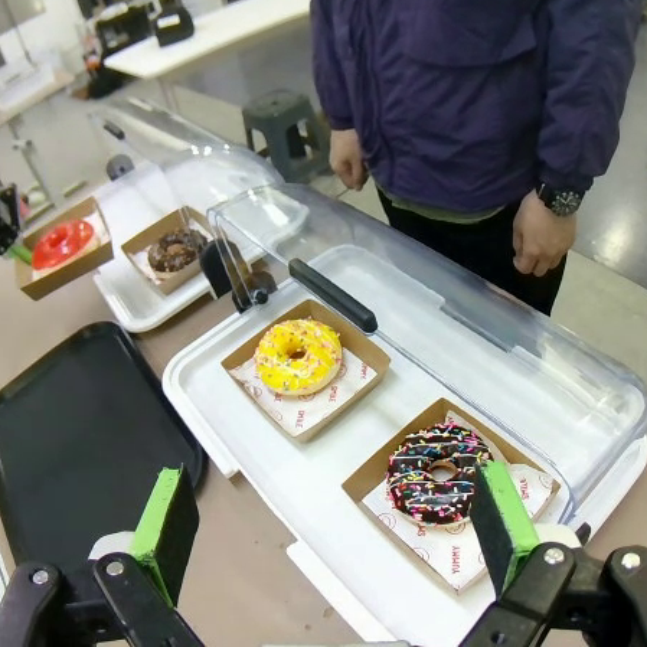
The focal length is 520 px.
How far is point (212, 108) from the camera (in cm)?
316.7
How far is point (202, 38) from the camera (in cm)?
170.6
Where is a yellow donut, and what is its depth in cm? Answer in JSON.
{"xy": [300, 355], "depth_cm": 56.4}
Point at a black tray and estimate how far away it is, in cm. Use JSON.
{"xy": [82, 431], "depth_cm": 56.1}
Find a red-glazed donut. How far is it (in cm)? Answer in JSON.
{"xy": [67, 239], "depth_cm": 57.6}
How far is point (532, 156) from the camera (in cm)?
62.4
